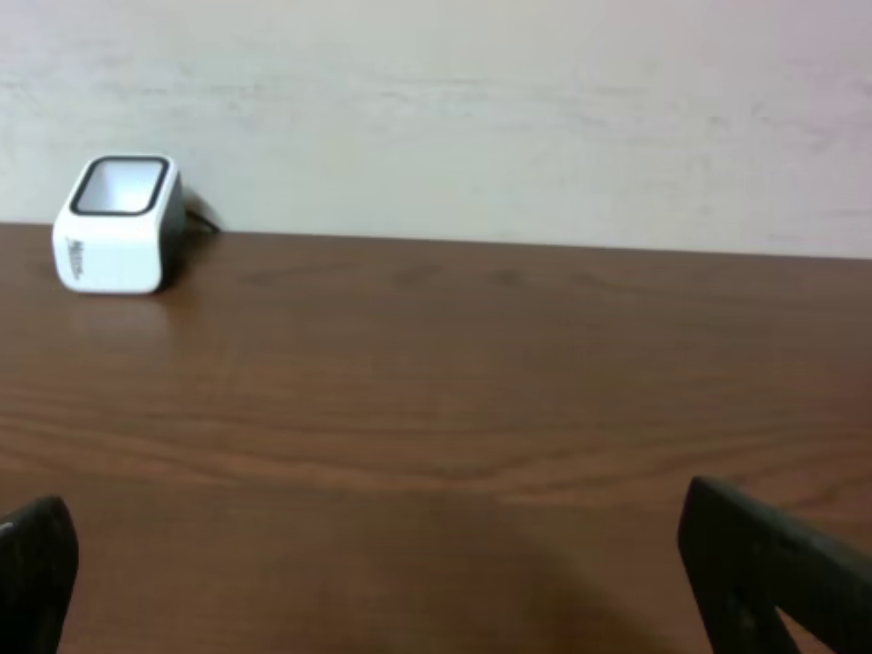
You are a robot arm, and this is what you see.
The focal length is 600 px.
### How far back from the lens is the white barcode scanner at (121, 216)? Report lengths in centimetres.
Somewhere near 47.7 centimetres.

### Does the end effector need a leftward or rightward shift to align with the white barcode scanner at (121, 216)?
I'm going with left.

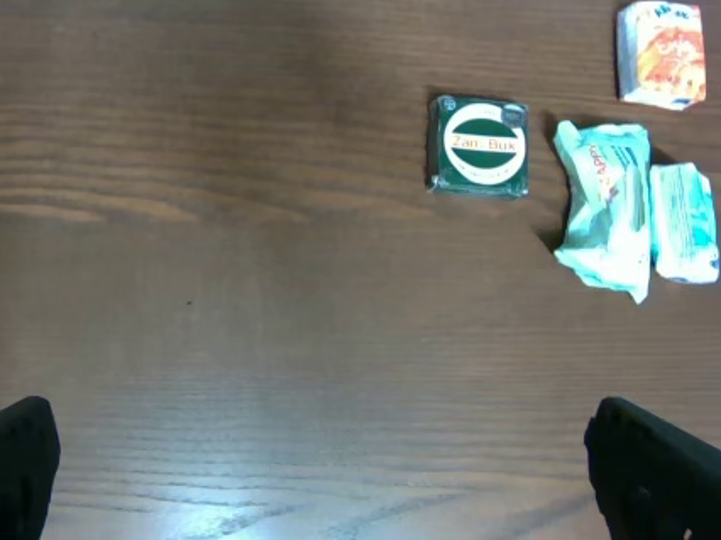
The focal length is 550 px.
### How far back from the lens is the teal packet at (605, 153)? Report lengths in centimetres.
Somewhere near 36.9 centimetres.

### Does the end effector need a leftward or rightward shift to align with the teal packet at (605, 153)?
I'm going with right.

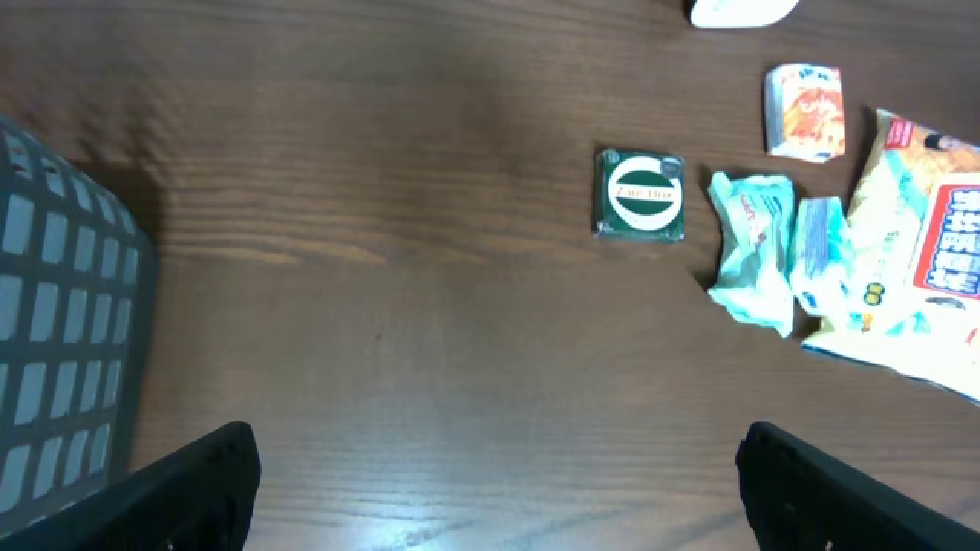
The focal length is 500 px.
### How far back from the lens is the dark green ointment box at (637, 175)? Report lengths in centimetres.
Somewhere near 37.0 centimetres.

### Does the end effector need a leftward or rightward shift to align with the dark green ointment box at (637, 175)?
I'm going with right.

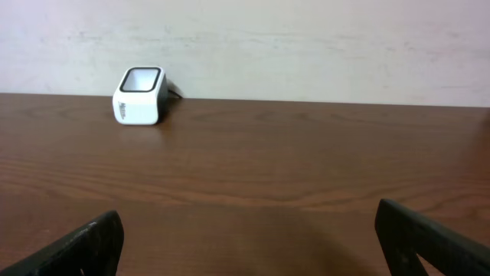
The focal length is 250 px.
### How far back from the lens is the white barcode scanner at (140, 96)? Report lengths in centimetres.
Somewhere near 47.2 centimetres.

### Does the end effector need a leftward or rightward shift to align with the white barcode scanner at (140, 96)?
I'm going with left.

